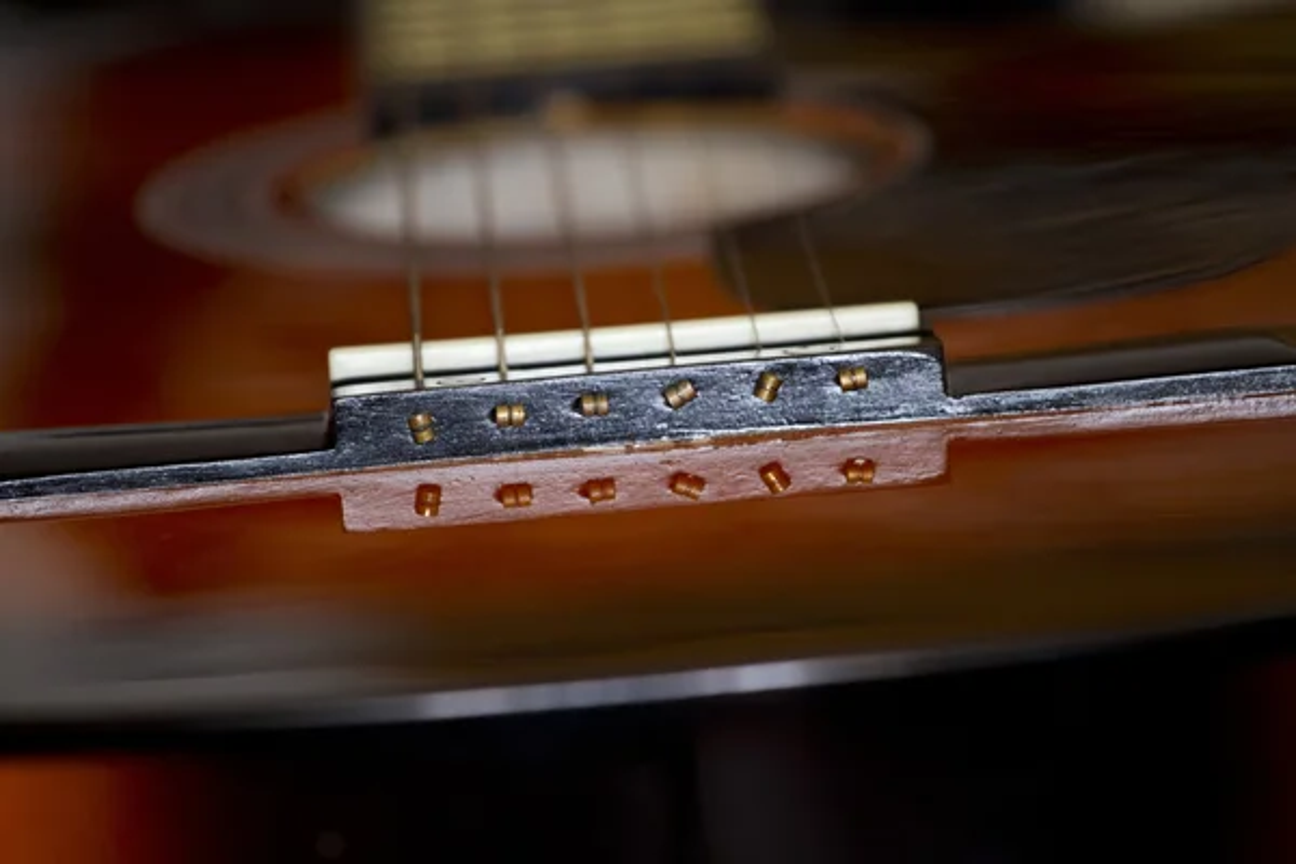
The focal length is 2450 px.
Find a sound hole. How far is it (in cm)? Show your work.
Location: (592, 186)
Endpoints: (316, 204), (856, 169)
Span in the image = √((856 − 316)² + (204 − 169)²) = 541 px
Actual span ≈ 8.6 cm
Distance = focal length × actual span / span in the image = 2450 × 8.6 / 541 = 38.9 cm
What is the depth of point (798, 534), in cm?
24.9
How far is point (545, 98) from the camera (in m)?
0.393
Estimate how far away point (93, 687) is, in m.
0.234
